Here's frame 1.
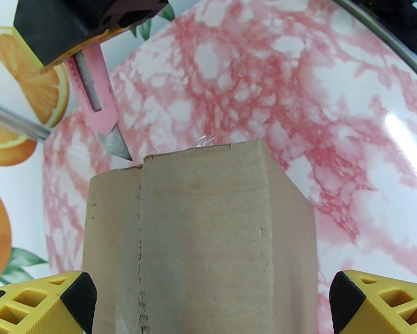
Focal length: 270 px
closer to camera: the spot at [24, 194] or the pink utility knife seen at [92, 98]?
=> the pink utility knife seen at [92, 98]
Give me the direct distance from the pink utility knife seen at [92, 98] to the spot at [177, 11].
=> 48.1 centimeters
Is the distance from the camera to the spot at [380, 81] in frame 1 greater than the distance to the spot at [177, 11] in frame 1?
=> no
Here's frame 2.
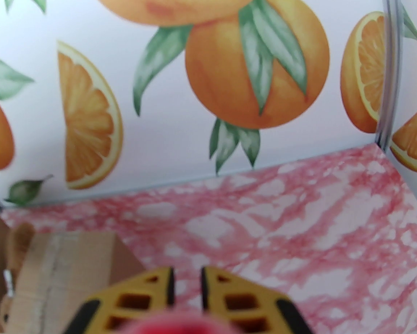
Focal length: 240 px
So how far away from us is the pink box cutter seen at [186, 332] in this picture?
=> 5.0 centimeters
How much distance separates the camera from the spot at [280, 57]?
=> 37.4 centimeters
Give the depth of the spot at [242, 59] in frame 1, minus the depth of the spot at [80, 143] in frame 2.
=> -9.4 centimeters
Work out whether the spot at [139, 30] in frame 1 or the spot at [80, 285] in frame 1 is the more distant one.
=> the spot at [139, 30] in frame 1
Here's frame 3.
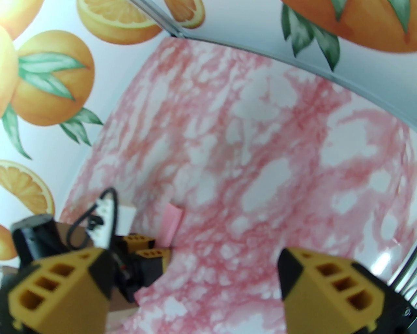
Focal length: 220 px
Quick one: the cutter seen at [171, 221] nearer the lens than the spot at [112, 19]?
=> yes
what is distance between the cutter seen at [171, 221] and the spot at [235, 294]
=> 15.4 centimeters
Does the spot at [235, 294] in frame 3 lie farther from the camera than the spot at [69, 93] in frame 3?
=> no
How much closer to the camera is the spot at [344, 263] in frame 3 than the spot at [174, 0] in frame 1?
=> 44.2 centimeters
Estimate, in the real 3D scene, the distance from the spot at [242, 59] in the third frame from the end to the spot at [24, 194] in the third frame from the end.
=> 55.6 centimeters
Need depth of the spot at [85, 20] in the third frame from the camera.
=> 41.2 centimeters
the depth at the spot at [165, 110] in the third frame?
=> 43.2 centimeters
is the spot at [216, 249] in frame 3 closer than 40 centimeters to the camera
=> yes
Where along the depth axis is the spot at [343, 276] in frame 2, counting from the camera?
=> 28.4 centimeters
